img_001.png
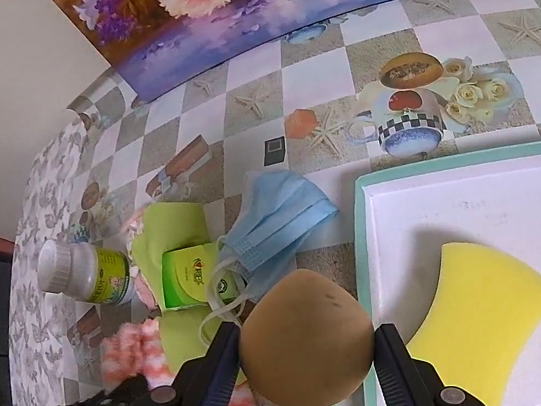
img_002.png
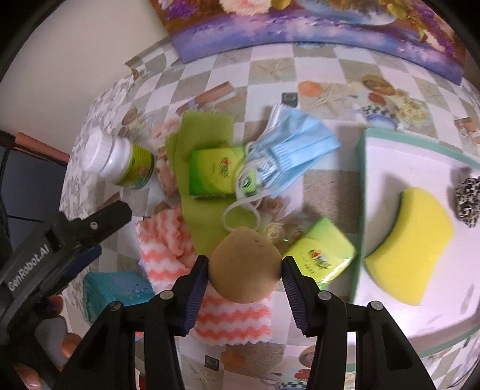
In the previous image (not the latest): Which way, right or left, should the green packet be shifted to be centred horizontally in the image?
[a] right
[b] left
[a]
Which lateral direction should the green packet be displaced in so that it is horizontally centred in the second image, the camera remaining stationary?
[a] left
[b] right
[a]
